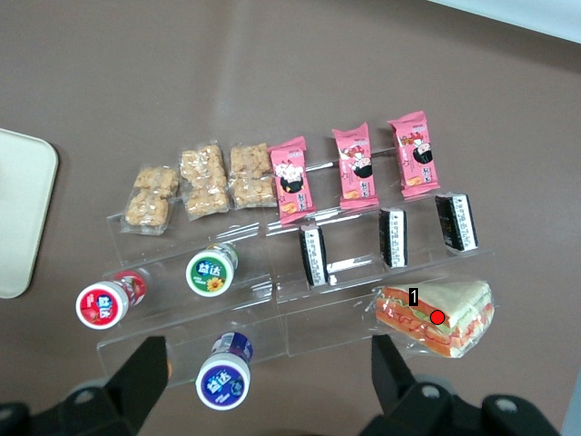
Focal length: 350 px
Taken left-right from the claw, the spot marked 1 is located 16 centimetres right.
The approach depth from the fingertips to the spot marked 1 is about 21 centimetres.
